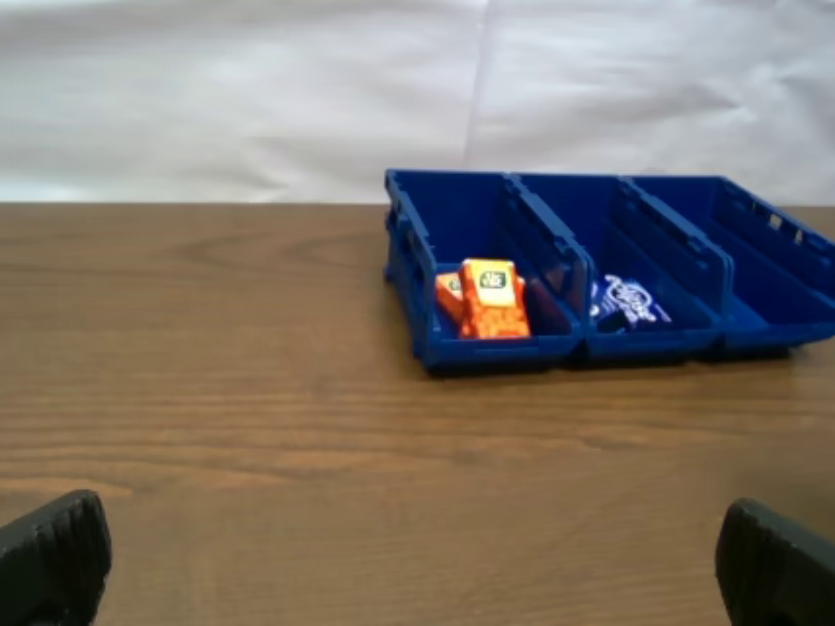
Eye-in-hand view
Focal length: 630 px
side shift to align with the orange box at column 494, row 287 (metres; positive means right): 0.041
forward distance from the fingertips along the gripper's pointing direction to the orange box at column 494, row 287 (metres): 0.306
